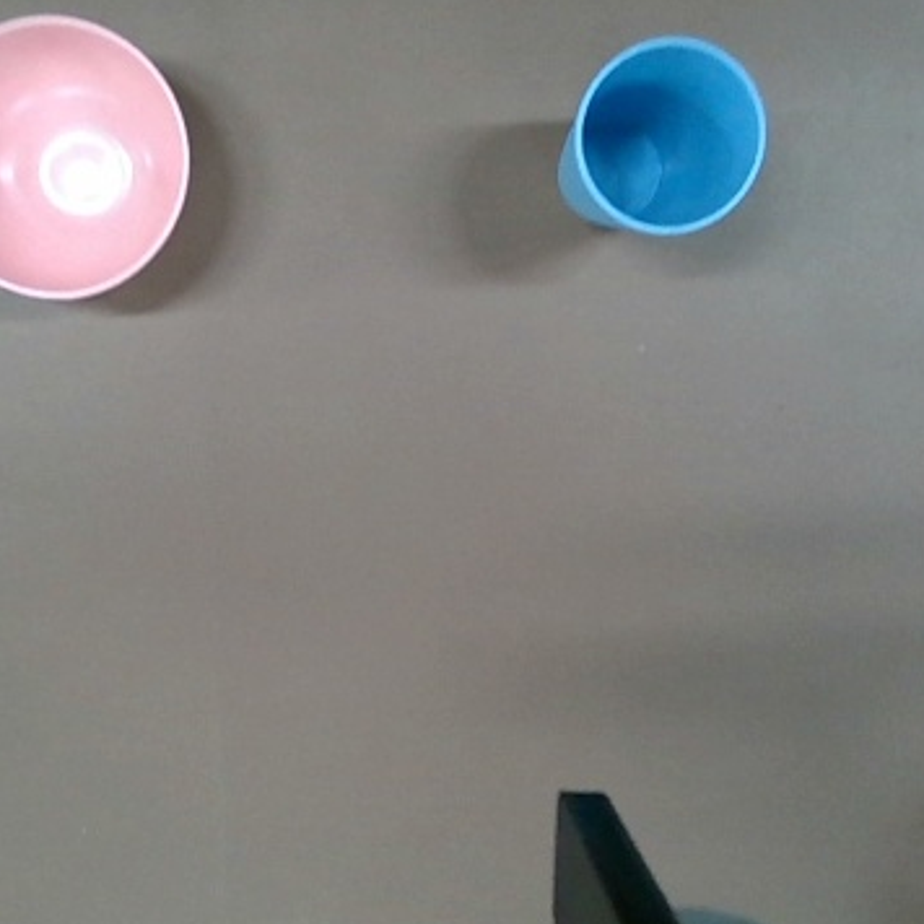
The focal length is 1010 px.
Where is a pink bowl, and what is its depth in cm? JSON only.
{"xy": [50, 146], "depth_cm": 53.5}
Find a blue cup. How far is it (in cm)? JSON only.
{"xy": [668, 144], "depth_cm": 51.9}
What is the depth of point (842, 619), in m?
0.563
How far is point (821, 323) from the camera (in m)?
0.545
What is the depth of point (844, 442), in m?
0.552
